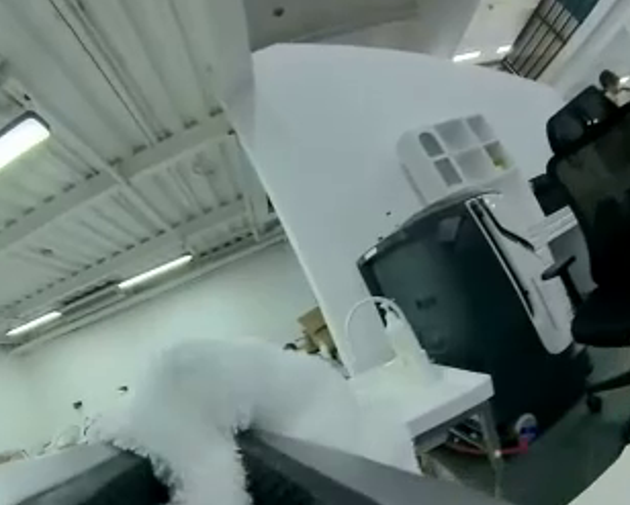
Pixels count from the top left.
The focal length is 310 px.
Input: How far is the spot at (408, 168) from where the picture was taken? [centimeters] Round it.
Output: ~292 centimeters
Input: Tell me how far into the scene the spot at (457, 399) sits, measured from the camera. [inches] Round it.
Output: ~32 inches
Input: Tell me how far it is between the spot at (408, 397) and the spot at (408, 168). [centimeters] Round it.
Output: ~237 centimeters
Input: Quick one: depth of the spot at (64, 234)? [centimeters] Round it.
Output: ~256 centimeters
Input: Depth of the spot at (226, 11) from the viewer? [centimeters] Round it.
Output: ~136 centimeters
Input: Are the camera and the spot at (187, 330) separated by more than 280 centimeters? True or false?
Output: true
